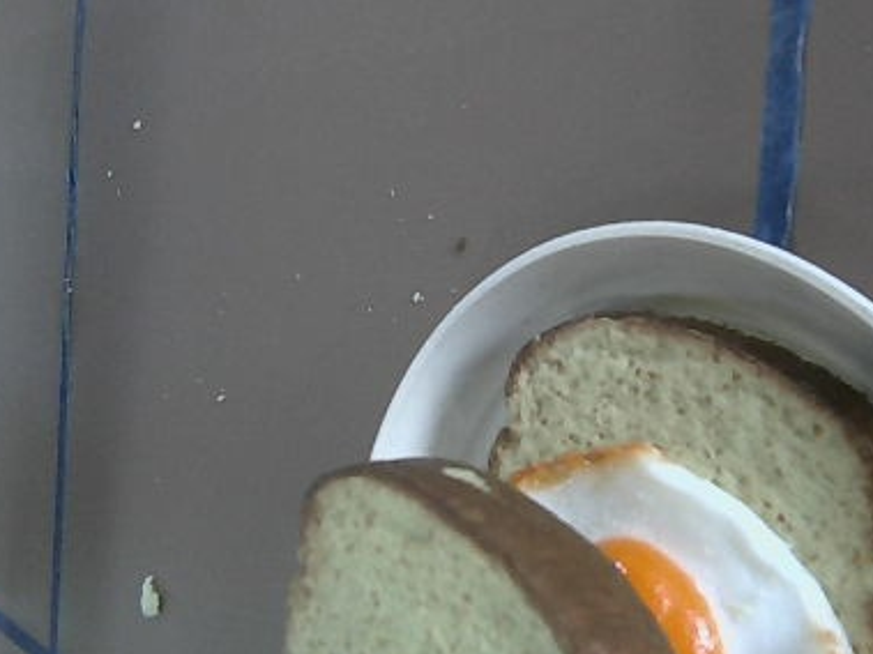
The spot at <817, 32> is 0.0 cm above the table.
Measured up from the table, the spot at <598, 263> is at 2.6 cm.
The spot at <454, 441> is 1.9 cm above the table.
